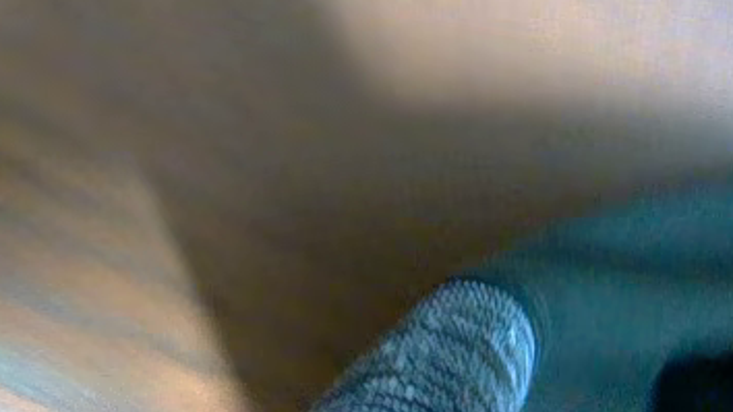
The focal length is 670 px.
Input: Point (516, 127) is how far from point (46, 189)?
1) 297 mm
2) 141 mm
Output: 2)
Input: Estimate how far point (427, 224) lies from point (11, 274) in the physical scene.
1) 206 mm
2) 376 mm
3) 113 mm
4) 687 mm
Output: 3)
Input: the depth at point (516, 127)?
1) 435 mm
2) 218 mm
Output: 2)
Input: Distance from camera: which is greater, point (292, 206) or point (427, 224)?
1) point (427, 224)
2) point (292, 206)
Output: 1)
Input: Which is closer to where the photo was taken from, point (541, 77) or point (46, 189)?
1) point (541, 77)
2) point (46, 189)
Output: 2)
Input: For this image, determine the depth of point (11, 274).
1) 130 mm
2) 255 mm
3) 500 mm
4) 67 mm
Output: 1)
